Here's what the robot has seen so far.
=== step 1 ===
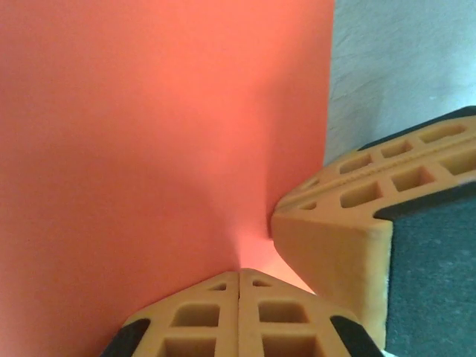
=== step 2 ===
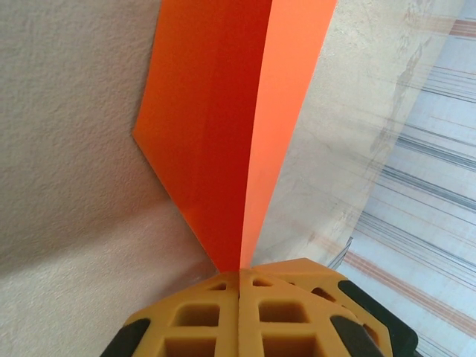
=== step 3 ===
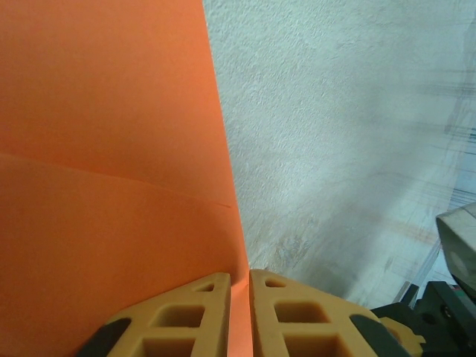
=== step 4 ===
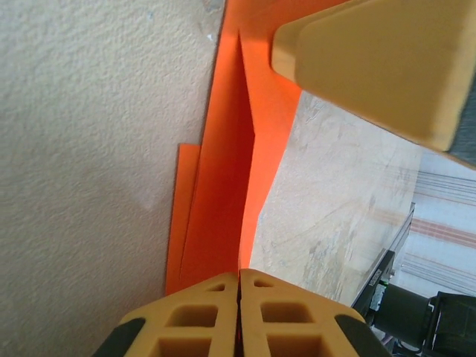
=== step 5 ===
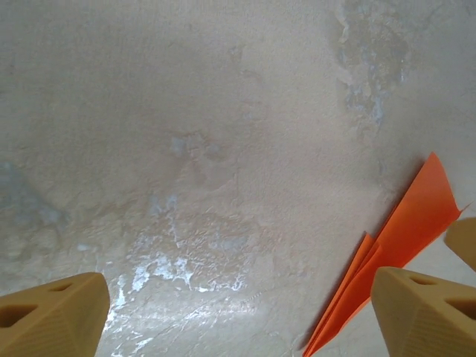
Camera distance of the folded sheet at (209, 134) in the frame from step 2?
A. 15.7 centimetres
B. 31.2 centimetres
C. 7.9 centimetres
C
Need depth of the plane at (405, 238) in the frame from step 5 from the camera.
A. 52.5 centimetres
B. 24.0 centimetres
B
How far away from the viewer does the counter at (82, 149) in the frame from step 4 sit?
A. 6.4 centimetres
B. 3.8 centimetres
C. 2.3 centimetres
A
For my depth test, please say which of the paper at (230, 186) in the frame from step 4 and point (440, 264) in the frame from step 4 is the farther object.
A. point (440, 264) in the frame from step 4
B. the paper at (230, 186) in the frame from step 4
A
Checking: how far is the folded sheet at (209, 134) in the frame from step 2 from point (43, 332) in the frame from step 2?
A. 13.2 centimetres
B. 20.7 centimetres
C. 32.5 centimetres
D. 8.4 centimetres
D
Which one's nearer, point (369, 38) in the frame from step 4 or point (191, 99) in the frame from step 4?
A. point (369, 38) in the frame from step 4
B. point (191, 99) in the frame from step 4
A
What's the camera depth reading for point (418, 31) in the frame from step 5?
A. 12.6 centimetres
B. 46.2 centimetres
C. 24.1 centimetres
C
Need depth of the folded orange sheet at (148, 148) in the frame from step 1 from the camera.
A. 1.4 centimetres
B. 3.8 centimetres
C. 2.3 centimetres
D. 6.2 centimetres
D
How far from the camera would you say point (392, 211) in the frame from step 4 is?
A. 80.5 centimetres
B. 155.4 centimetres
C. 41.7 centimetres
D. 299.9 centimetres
C
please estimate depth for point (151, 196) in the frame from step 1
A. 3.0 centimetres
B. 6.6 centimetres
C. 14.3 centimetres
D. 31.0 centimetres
B
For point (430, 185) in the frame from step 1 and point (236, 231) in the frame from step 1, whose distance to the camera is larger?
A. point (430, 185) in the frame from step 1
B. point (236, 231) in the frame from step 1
B
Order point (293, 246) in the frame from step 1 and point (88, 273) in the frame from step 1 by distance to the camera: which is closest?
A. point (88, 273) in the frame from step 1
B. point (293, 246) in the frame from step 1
A
